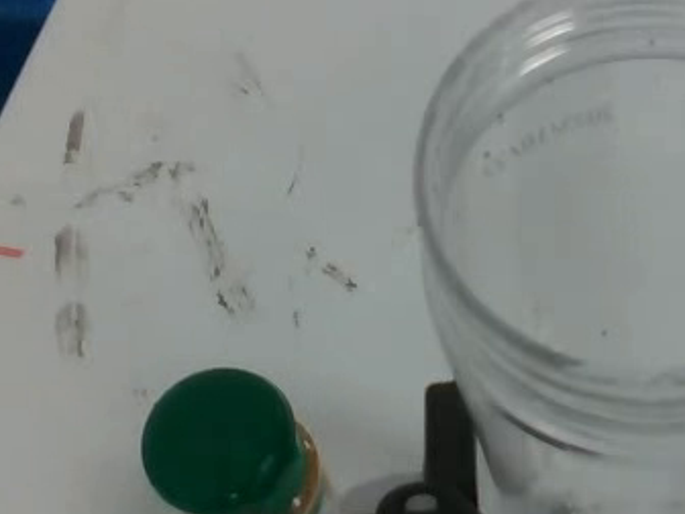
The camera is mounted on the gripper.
1. As seen in the photo, which lies farther from the camera: the small green-capped bottle at (223, 447) or the spot at pixel (200, 241)?
The spot at pixel (200, 241).
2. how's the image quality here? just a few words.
a bit soft and low-res
3. Okay, the spot at pixel (471, 23) versus the spot at pixel (157, 470): which one's closer to the camera?
The spot at pixel (157, 470).
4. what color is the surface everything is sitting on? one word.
white
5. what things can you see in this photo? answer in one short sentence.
a clear open jar, something with a round green top, and a black object partly in view.
6. What's the camera's distance to the spot at pixel (170, 113)? A rough figure will do.
473 millimetres.
